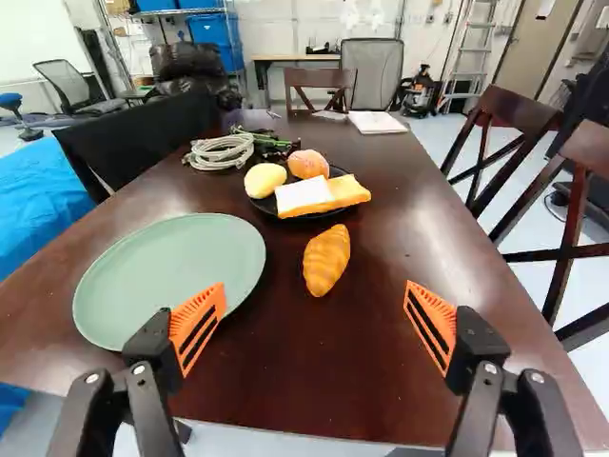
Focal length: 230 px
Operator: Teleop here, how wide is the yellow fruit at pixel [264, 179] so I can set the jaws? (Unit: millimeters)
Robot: 67
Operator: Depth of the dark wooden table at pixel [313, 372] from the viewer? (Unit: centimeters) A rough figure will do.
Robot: 24
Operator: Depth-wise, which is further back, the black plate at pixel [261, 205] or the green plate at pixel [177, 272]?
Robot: black plate
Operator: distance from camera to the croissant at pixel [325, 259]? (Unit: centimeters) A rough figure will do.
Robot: 32
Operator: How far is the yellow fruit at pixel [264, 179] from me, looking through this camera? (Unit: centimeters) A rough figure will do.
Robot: 47
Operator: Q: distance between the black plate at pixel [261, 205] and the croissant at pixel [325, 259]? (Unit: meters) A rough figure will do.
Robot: 0.22
